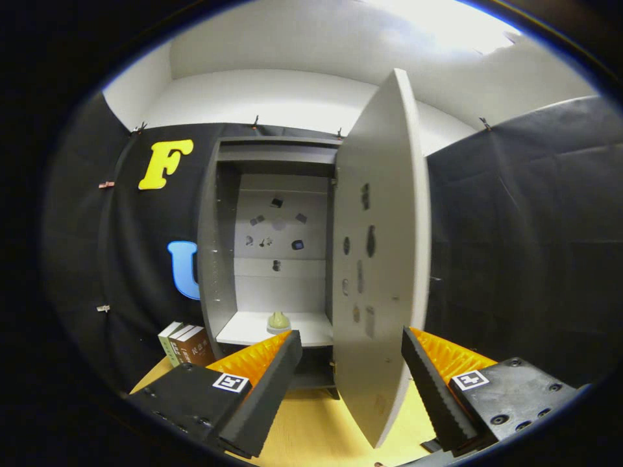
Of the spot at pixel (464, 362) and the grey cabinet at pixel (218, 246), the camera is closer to the spot at pixel (464, 362).
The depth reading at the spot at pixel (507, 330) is 19.8 in.
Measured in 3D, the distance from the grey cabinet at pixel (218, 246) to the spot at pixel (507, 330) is 45.3 in.
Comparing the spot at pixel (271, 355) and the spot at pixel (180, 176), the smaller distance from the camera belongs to the spot at pixel (271, 355).
